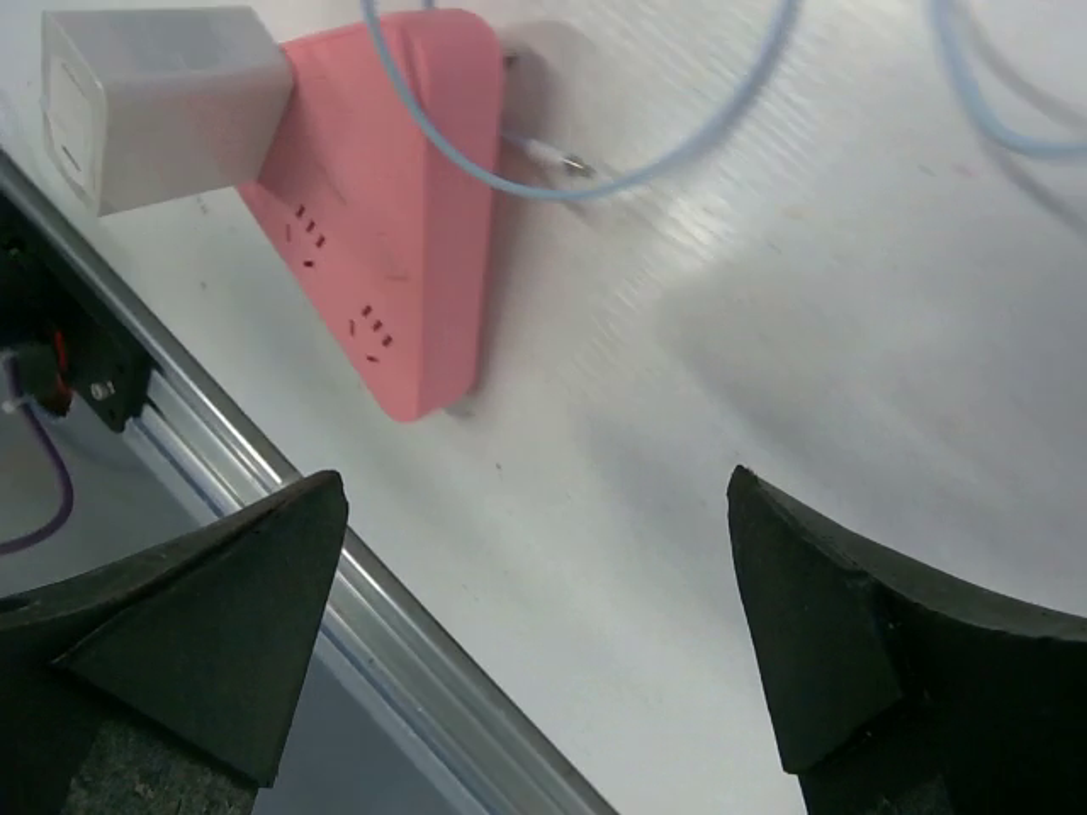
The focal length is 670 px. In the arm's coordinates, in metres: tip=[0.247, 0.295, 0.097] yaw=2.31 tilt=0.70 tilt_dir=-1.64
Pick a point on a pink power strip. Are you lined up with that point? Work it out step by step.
Pink power strip: at (379, 228)
Where the gripper would land if lowered vertically: (679, 370)
Error right in the picture ≈ -0.086 m
Error up in the picture ≈ 0.046 m
Picture right, in the arm's axes = (cos(yaw), sin(yaw)) = (cos(2.31), sin(2.31)) = (-0.674, 0.739)
Picture up, in the arm's axes = (-sin(yaw), cos(yaw)) = (-0.739, -0.674)
Move = error right * picture right + error up * picture up = -0.086 * (-0.674, 0.739) + 0.046 * (-0.739, -0.674) = (0.024, -0.095) m
New position = tip + move = (0.247, 0.295) + (0.024, -0.095) = (0.271, 0.200) m
Distance to move = sqrt(0.024^2 + (-0.095)^2) = 0.098 m
Lined up (within 0.02 m)? 0.098 >= 0.02, so no
